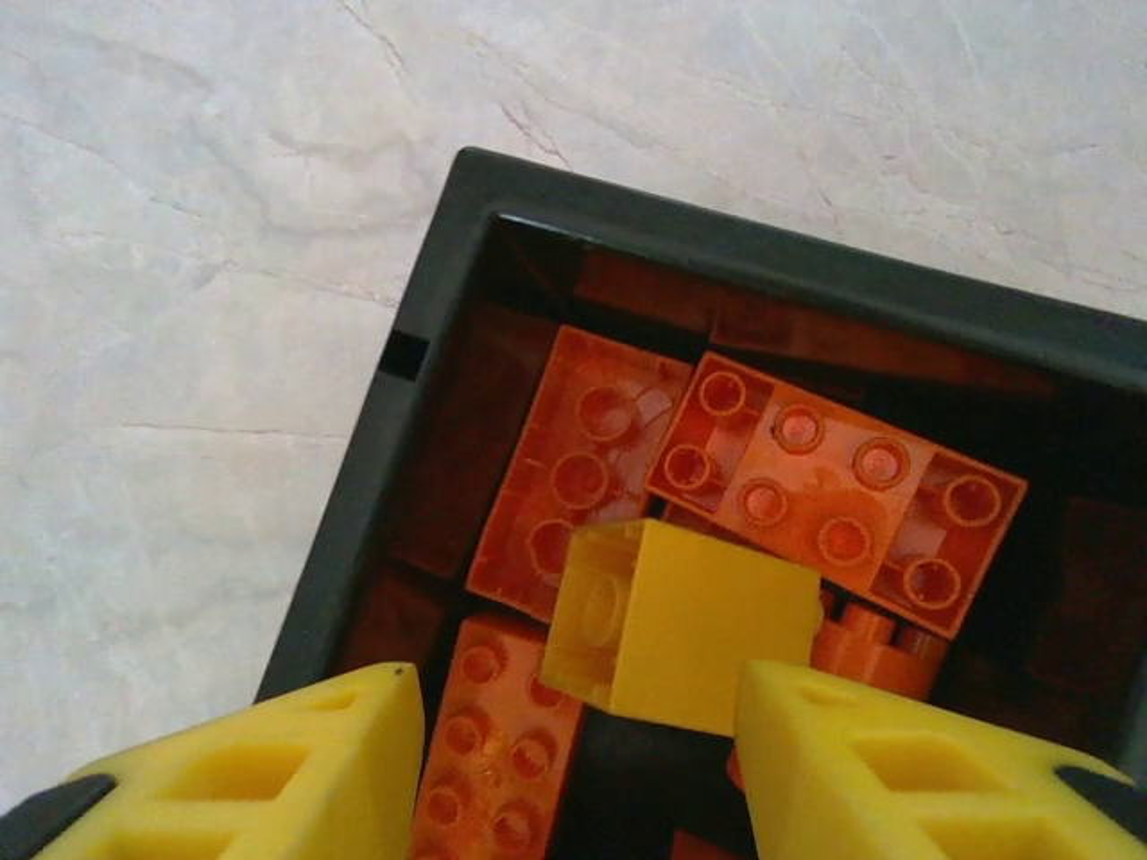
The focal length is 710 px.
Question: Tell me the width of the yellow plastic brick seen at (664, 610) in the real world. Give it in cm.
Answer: approx. 4.2 cm

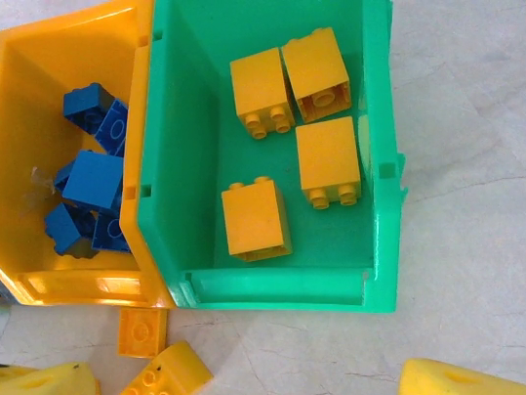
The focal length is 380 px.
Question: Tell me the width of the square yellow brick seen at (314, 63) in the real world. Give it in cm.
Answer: approx. 3.1 cm

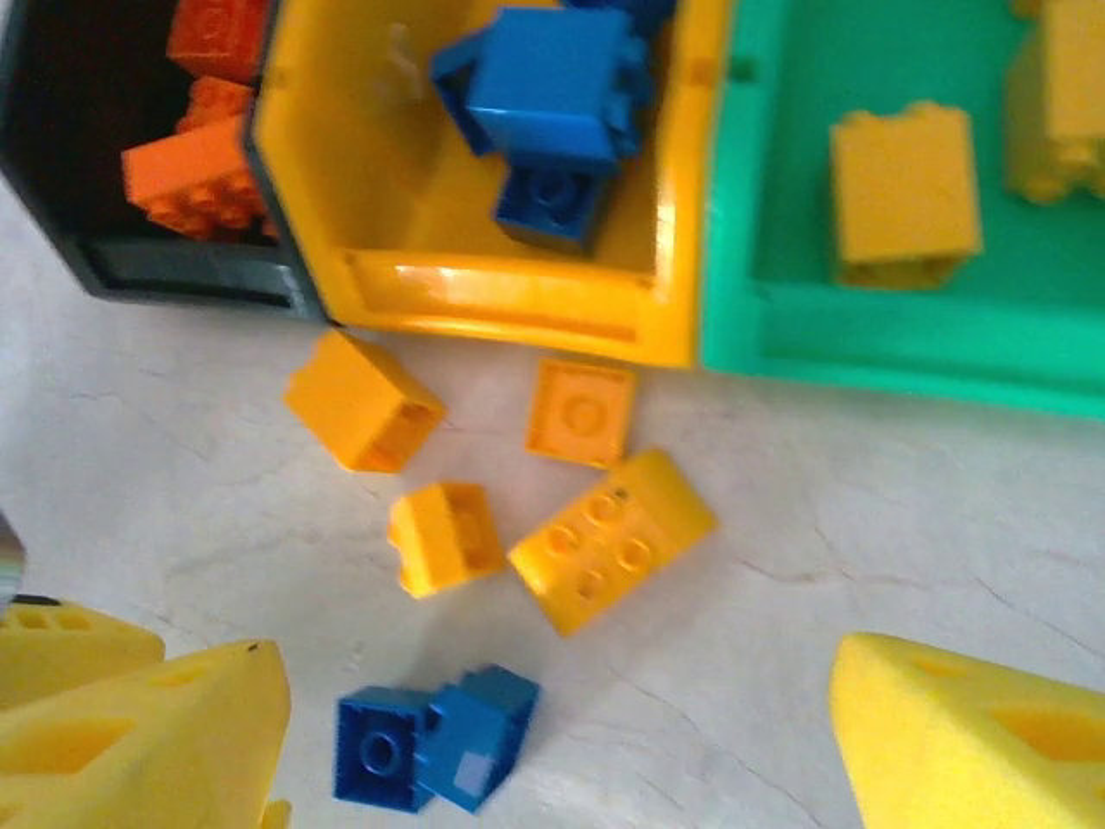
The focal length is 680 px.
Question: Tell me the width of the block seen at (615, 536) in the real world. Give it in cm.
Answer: approx. 3.0 cm

